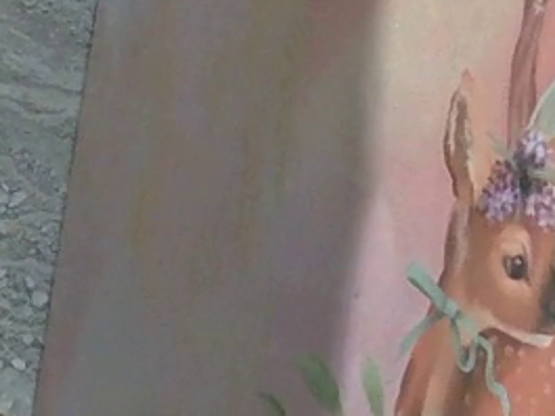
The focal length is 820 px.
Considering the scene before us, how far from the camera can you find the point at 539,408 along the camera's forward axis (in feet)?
0.376

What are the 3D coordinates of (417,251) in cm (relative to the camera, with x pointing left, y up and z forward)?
(-1.7, -0.5, 10.0)

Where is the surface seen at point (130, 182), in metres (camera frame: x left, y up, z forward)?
(0.025, 0.004, 0.139)

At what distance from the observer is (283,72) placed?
109 mm

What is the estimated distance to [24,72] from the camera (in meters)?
0.160

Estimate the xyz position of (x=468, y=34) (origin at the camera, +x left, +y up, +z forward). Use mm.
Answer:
(-23, 21, 108)

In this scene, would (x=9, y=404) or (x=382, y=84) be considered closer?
(x=382, y=84)

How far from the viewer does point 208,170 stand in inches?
4.69

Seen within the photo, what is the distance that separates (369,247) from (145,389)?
4.5 cm

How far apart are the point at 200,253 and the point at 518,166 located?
4.4 centimetres

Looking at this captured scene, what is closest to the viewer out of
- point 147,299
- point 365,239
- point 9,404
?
point 365,239

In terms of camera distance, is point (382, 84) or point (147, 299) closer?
point (382, 84)

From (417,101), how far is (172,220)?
1.66 inches

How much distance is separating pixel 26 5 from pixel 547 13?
3.79 inches

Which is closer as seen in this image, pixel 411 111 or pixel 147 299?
pixel 411 111

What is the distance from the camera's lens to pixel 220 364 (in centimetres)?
10.6

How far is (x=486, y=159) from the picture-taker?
0.109 m

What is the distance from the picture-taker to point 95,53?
0.165 m

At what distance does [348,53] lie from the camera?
102mm

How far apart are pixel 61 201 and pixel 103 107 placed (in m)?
0.021

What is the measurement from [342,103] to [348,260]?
1.9 centimetres

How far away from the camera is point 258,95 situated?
0.113 m

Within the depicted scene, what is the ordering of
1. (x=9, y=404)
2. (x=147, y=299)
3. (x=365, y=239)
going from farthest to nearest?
(x=9, y=404) > (x=147, y=299) > (x=365, y=239)
